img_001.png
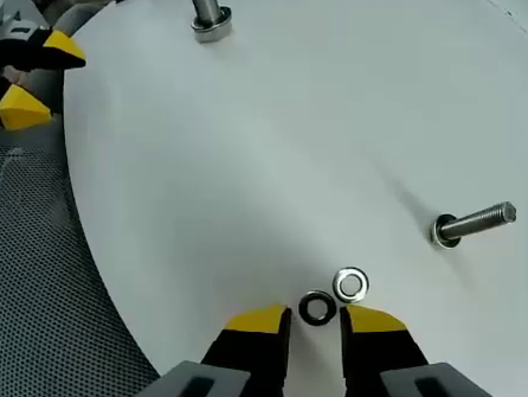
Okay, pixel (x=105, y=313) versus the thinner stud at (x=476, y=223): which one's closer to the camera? the thinner stud at (x=476, y=223)
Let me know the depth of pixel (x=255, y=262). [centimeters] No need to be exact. Looks like 13cm.
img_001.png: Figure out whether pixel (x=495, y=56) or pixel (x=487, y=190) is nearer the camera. Pixel (x=487, y=190), I think.
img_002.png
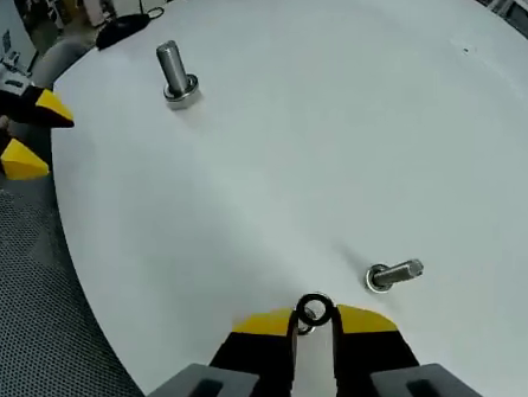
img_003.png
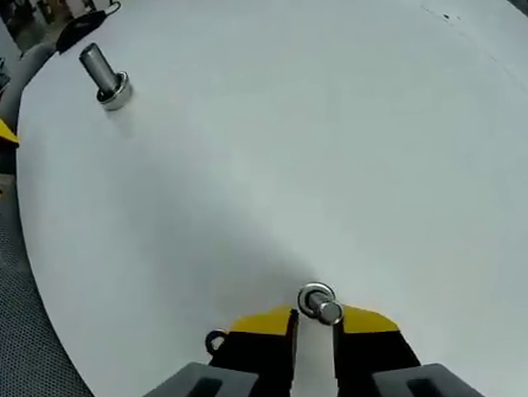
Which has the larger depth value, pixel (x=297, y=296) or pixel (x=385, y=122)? Pixel (x=385, y=122) is the more distant one.
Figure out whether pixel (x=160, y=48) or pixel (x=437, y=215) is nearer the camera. It's pixel (x=437, y=215).
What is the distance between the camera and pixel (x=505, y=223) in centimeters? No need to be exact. The camera is 13cm from pixel (x=505, y=223).
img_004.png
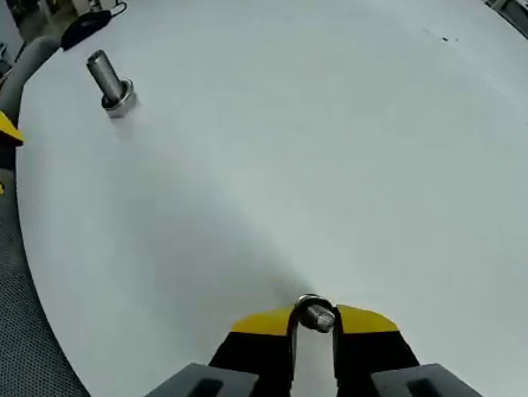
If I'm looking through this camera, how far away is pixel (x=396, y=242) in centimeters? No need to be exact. About 15cm from the camera.
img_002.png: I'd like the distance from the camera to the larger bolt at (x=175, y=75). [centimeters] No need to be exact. The depth is 20cm.
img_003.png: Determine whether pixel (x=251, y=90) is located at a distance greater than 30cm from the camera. no
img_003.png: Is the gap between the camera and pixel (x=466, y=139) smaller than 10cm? no
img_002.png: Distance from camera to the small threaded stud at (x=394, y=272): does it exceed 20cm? no
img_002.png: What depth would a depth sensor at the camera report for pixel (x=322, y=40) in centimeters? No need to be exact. I'd estimate 26cm.
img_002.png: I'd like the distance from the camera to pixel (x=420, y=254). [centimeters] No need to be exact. It's roughly 16cm from the lens.
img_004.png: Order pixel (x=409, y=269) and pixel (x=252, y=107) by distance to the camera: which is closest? Pixel (x=409, y=269), I think.
